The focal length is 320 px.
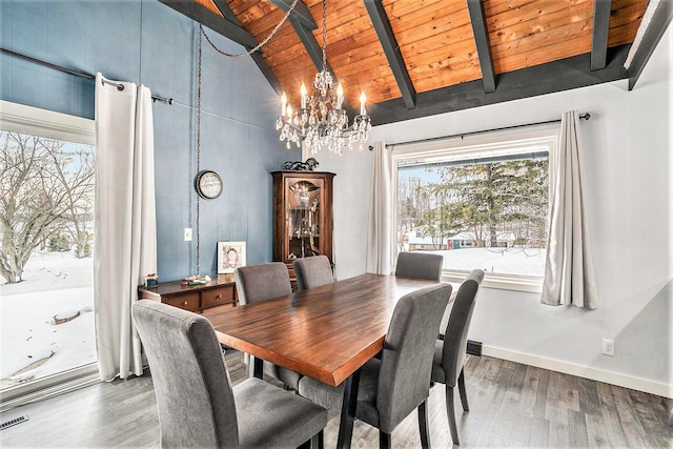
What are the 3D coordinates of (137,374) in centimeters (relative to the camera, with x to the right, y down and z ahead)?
(-164, 124, 261)

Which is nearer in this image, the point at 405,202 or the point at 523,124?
the point at 523,124

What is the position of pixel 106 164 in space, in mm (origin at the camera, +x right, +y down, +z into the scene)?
(-1833, -478, 2539)

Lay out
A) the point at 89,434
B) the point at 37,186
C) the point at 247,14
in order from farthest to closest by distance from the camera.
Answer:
the point at 247,14, the point at 37,186, the point at 89,434

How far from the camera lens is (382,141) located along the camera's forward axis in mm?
3840

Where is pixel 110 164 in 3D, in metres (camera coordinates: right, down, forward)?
(-1.82, -0.48, 2.56)

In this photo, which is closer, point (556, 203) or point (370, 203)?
point (556, 203)

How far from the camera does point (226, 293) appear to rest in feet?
9.81

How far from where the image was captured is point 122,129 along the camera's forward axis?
8.56 ft

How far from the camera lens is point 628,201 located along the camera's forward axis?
2574 mm

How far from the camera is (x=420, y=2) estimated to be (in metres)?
2.87

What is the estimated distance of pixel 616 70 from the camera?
262cm

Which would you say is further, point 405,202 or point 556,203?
point 405,202

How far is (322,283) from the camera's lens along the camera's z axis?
2.74 metres

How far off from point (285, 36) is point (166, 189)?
219 centimetres

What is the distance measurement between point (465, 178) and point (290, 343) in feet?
9.40

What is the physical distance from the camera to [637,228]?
2541 mm

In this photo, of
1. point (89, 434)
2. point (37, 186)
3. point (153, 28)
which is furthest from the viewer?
point (153, 28)

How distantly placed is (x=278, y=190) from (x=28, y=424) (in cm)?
286

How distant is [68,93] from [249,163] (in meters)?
1.72

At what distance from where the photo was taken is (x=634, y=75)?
2461 millimetres

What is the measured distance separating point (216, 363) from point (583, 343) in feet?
10.2

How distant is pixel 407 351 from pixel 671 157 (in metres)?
2.68
